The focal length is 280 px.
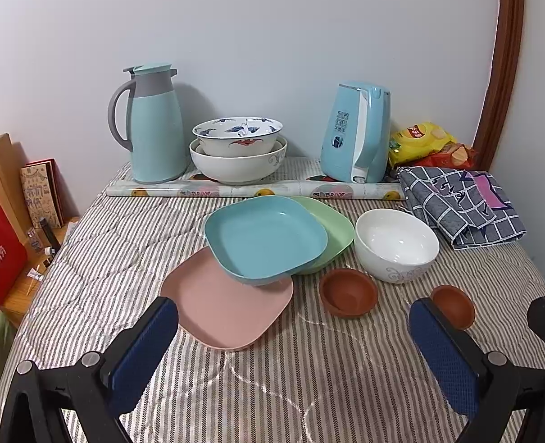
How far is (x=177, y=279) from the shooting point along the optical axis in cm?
33.3

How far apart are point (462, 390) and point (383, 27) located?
683 mm

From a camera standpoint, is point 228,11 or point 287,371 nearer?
point 287,371

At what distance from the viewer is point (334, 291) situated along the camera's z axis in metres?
0.34

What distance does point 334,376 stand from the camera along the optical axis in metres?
0.25

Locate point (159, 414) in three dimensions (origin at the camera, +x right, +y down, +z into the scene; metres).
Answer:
(-0.117, 0.191, 0.211)

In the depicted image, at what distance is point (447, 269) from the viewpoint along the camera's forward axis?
0.37m

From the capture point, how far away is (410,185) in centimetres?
46.3

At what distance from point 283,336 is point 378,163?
0.39 meters

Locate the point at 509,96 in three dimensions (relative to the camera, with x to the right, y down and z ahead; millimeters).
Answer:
(635, -346, 487)

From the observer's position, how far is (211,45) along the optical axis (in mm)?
512

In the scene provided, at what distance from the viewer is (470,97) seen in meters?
0.56

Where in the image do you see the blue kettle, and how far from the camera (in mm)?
(355, 132), 489 mm

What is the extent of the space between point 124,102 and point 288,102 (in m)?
0.40

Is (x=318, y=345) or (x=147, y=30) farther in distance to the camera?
(x=147, y=30)

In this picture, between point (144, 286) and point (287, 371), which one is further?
point (144, 286)

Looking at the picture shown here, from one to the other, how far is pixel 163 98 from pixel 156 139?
3.23 inches

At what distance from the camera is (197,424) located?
0.682ft
